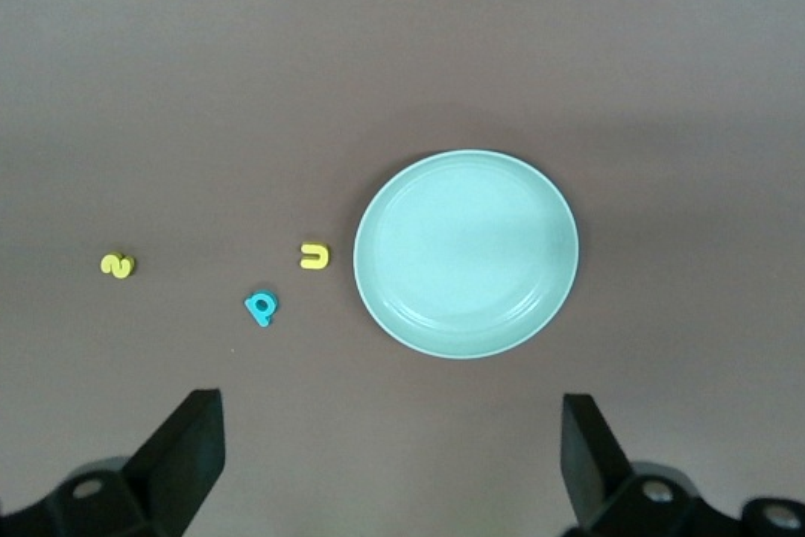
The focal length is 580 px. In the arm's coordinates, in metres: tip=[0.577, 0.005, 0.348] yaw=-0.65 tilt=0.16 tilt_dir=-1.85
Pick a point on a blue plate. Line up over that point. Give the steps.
Blue plate: at (467, 242)
Going straight down, the gripper lands at: (394, 158)
Offset right in the picture ≈ 0.063 m
Offset up in the picture ≈ -0.079 m
Picture right, in the arm's axes = (cos(yaw), sin(yaw)) = (cos(-0.65), sin(-0.65)) = (0.796, -0.605)
Picture up, in the arm's axes = (-sin(yaw), cos(yaw)) = (0.605, 0.796)
Move = offset right × picture right + offset up × picture up = 0.063 × (0.796, -0.605) + (-0.079) × (0.605, 0.796) = (0.002, -0.101) m
Goal = tip + move = (0.577, 0.005) + (0.002, -0.101) = (0.579, -0.096) m
Distance to move = √(0.002² + (-0.101)²) = 0.101 m
Lined up already (within 0.02 m)? 0.101 ≥ 0.02, so no
